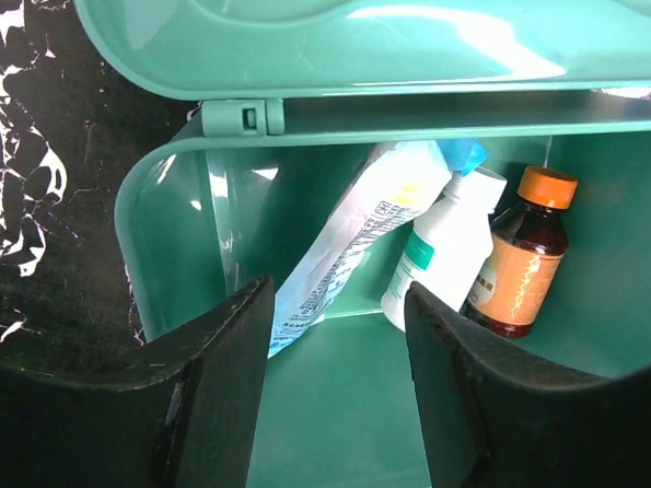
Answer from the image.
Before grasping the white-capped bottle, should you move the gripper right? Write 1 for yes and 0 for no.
1
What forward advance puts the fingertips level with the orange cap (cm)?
8.8
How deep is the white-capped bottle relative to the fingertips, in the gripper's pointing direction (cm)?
6.0
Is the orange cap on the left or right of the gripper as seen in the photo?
right
